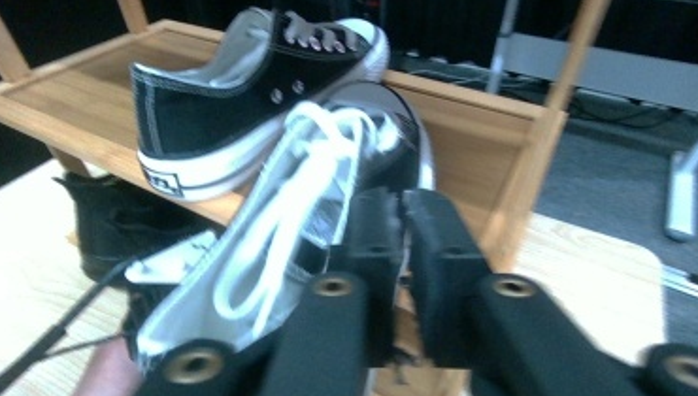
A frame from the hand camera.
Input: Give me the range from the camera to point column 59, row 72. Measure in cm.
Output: 40.3 cm.
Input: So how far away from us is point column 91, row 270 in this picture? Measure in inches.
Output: 16.3 in.
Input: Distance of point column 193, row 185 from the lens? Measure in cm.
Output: 24.7 cm.
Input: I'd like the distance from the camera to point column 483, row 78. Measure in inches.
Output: 72.0 in.
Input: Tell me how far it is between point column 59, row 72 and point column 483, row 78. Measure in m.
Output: 1.729 m.
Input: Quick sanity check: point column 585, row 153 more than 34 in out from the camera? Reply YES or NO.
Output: YES.
